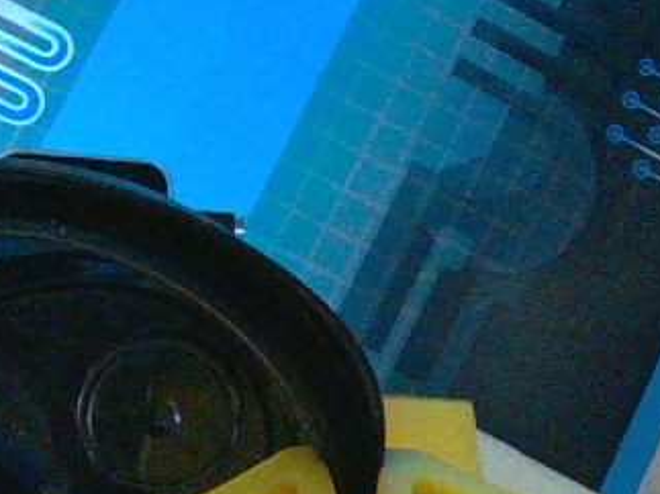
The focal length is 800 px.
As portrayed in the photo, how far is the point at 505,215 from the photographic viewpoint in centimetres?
75.1

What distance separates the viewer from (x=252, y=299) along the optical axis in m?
0.087

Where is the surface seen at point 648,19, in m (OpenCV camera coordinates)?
(0.313, -0.224, 0.764)

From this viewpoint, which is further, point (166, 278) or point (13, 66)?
point (13, 66)

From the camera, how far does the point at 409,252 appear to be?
74.2cm

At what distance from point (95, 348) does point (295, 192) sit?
627mm

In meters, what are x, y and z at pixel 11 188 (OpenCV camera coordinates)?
(-0.033, -0.006, 0.084)

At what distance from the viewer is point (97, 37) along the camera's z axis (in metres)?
0.701

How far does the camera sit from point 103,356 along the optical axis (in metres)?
0.105

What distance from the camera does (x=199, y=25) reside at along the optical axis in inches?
28.13

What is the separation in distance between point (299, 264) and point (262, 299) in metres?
0.643

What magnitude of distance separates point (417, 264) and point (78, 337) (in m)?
0.649

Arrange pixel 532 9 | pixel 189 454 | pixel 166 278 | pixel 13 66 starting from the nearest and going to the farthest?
pixel 166 278, pixel 189 454, pixel 13 66, pixel 532 9

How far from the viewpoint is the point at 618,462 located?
0.756 m

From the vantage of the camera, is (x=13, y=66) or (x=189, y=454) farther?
(x=13, y=66)

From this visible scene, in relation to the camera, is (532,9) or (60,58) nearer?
(60,58)

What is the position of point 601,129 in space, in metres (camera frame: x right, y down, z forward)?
(0.263, -0.114, 0.761)

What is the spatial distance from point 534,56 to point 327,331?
719 mm

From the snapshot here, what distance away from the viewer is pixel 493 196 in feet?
2.460

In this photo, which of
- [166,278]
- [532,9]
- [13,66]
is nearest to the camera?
[166,278]

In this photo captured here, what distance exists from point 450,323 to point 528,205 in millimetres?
134

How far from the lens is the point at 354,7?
732mm

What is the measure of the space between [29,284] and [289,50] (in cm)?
65.0
